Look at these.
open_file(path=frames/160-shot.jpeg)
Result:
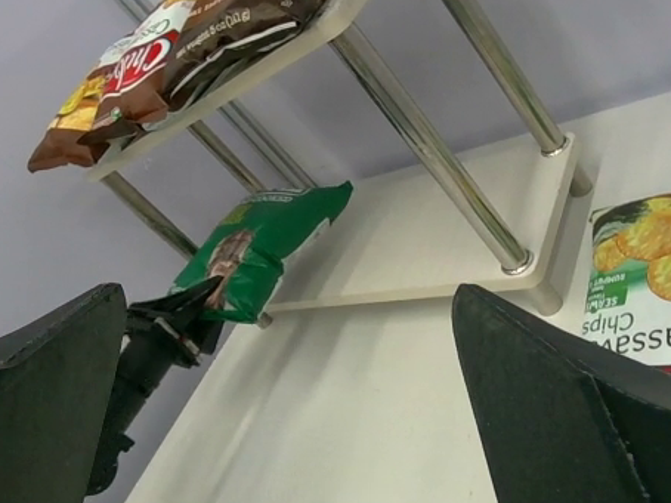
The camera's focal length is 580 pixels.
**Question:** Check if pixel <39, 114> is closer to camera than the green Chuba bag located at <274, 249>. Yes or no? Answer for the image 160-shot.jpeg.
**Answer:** no

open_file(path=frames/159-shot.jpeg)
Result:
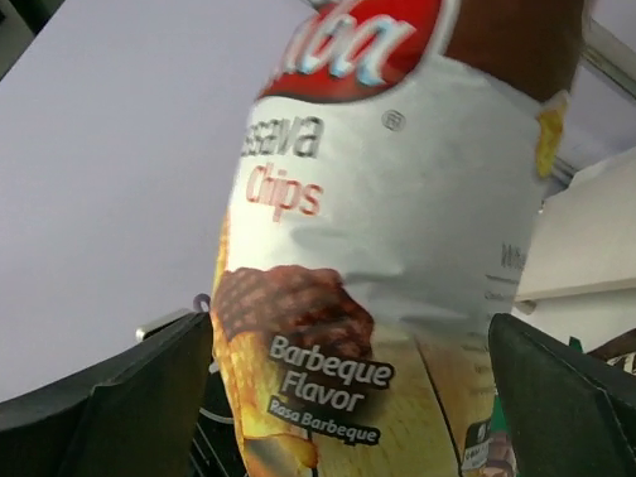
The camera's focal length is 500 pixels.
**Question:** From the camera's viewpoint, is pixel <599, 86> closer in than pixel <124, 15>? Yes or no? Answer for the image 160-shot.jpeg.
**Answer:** yes

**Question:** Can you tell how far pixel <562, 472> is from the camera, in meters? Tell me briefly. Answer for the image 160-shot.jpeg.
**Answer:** Maybe 0.094 m.

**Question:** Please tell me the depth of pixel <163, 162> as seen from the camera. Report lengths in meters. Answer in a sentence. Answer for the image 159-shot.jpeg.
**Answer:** It's about 0.856 m away.

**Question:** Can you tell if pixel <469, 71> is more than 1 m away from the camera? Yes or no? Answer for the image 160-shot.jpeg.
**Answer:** no

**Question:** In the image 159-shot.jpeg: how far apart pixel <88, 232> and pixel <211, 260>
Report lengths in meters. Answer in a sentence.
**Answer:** It's about 0.198 m.

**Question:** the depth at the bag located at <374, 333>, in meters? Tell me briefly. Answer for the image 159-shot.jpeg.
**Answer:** Close to 0.138 m.

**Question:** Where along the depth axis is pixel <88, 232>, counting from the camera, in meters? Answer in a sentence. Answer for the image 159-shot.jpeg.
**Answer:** The camera is 0.824 m from pixel <88, 232>.

